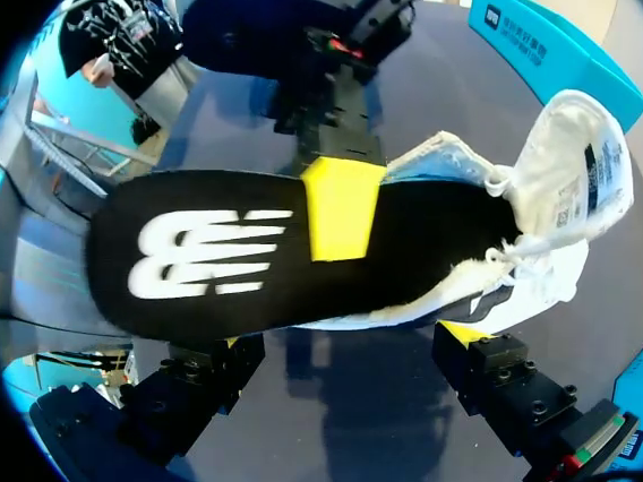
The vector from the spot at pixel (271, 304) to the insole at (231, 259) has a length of 2.1 centimetres.
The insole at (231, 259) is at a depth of 7.4 centimetres.
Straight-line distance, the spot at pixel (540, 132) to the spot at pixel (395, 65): 30.0 centimetres.
